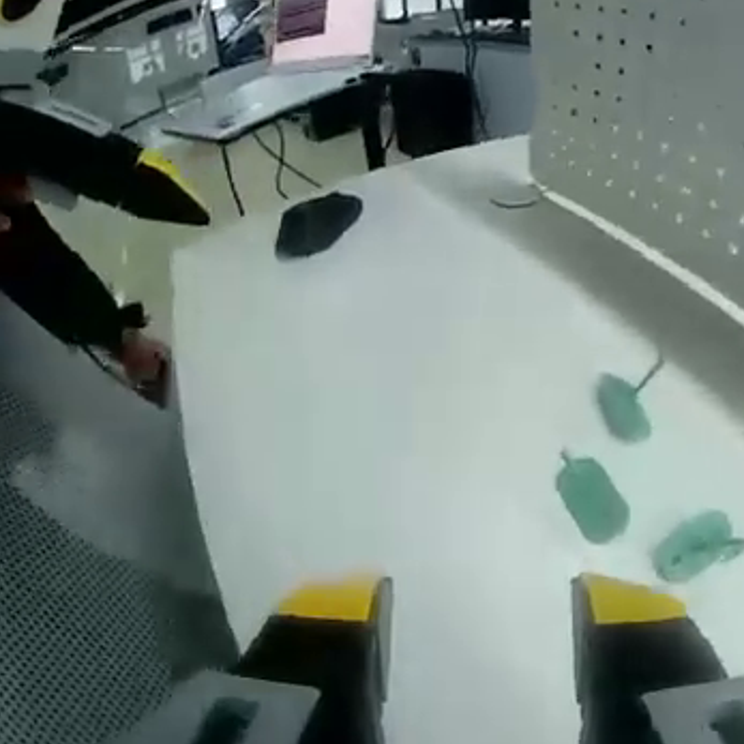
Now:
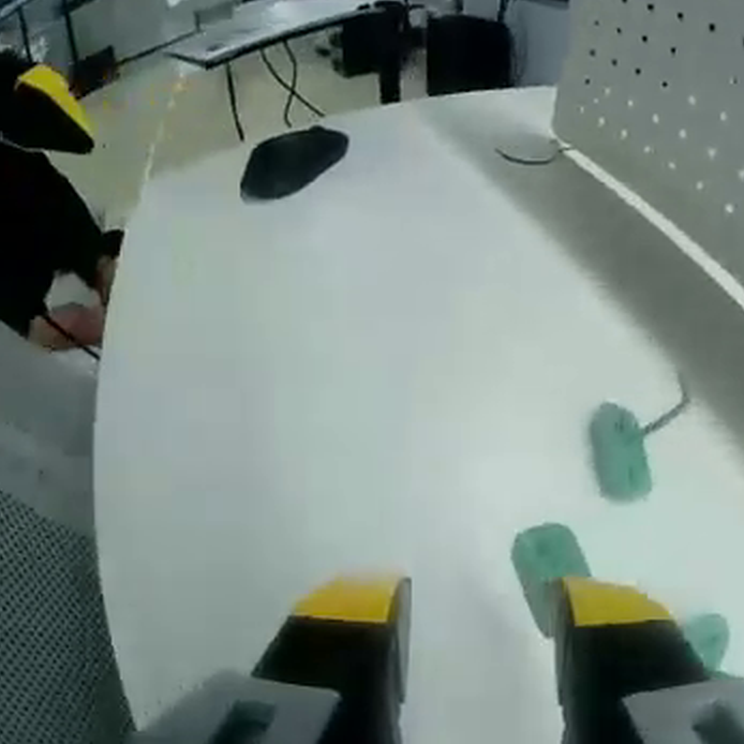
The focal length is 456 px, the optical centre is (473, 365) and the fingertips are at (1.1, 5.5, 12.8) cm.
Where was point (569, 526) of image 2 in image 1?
[596, 459]
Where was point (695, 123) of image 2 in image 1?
[647, 153]
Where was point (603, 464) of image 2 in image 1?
[610, 416]
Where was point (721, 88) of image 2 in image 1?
[665, 123]
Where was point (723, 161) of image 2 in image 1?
[672, 183]
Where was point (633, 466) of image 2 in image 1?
[634, 416]
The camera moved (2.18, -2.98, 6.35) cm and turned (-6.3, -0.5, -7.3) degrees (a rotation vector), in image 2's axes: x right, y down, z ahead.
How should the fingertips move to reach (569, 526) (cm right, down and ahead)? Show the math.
Match in image 1: (596, 459)
Lens distortion: small
With the camera's turn undone = (596, 459) rotated by (6.3, 0.5, 7.3) degrees = (588, 423)
Shift in y = 423 − 526 = -103 px
Pixels from centre = 423 − 365 = 58 px
Depth = (focal length × move down − pixels from centre × move ahead) / shift = (456 × (-2.98) − 58 × 6.35) / (-103) = (-1358.88 − 368.3) / (-103) = -1727.18 / (-103) = 16.8 cm
Right of the camera ≈ 3.7 cm
Down from the camera ≈ 6.3 cm
From the fingertips = (right, down, depth) − fingertips = (3.7, 6.3, 16.8) − (1.1, 5.5, 12.8) = (2.6, 0.8, 4.0) cm
Between the fingers? no
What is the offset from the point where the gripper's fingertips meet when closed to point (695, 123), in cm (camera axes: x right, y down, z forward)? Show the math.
Match in image 1: (647, 153)
Lens distortion: too large to triangulate
Depth by eye ≈ 22.9 cm
Right of the camera ≈ 13.8 cm
Down from the camera ≈ -15.1 cm
From the fingertips = (right, down, depth) − fingertips = (13.8, -15.1, 22.9) − (1.1, 5.5, 12.8) = (12.7, -20.6, 10.1) cm
Between the fingers? no
